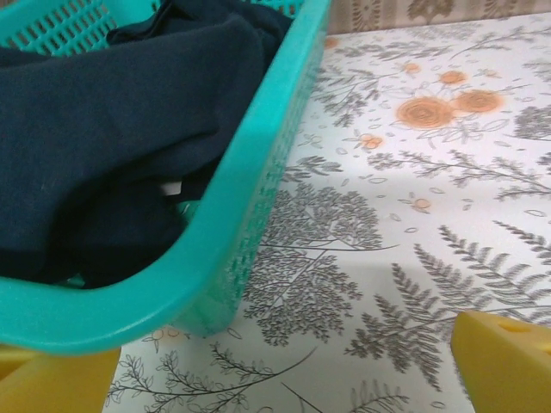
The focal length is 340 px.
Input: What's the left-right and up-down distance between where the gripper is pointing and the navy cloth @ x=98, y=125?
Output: 0.078 m to the left, 0.042 m up
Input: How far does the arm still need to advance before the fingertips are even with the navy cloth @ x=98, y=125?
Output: 0.072 m
